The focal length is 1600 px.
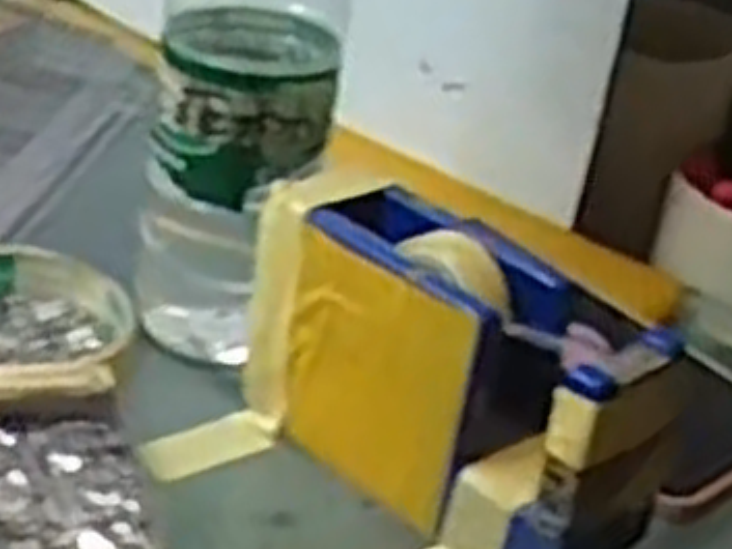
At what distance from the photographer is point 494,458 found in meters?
0.478

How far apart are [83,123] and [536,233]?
21.6cm

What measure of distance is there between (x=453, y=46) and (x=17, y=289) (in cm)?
23.2

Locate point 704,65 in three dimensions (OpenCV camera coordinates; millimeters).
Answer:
(149, -93, 715)

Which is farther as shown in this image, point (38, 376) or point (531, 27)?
point (531, 27)

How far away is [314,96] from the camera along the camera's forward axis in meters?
0.529

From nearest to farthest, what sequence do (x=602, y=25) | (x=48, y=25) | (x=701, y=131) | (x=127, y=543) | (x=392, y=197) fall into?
(x=127, y=543) < (x=392, y=197) < (x=602, y=25) < (x=701, y=131) < (x=48, y=25)

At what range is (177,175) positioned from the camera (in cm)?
53.8

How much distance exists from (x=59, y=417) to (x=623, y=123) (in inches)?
11.46

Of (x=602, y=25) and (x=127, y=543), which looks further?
(x=602, y=25)

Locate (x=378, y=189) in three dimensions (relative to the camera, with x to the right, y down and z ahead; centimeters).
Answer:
(0.4, -2.8, 52.5)

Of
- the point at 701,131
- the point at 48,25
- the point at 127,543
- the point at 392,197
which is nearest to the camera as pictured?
the point at 127,543

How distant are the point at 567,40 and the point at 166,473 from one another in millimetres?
252

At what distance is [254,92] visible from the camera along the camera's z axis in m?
0.517

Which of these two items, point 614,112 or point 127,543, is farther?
point 614,112

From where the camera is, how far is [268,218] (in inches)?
20.36

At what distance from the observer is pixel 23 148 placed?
0.709 m

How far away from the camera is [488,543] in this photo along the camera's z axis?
48.6cm

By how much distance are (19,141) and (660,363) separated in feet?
1.171

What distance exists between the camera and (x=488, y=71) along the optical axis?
0.695m

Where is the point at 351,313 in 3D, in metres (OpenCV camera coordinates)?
(-0.005, 0.012, 0.498)

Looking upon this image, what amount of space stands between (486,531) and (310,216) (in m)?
0.109

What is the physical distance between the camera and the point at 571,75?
2.205ft
